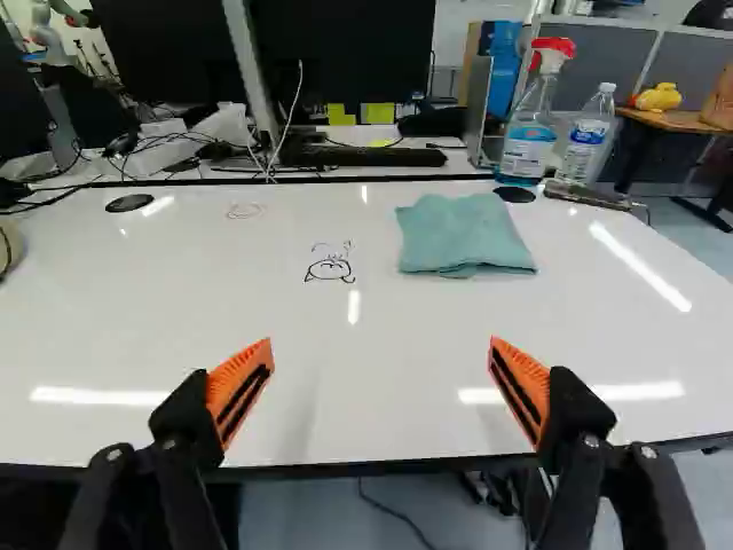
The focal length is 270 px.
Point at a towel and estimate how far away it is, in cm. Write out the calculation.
Pixel: (460, 235)
Opposite edges: (403, 235), (518, 233)
Apparent size = √((518 - 403)² + (235 - 233)²) = 115 px
True size ≈ 18.6 cm
Depth = focal length × true size / apparent size = 270 × 18.6 / 115 = 43.7 cm
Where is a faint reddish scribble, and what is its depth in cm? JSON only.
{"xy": [245, 212], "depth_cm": 54.1}
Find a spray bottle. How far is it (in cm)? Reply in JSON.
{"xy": [529, 131], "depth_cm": 56.6}
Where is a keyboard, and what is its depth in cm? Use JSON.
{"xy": [373, 157], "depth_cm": 72.5}
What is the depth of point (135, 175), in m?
0.665
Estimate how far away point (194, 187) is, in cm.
64.2
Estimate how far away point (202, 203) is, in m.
0.575
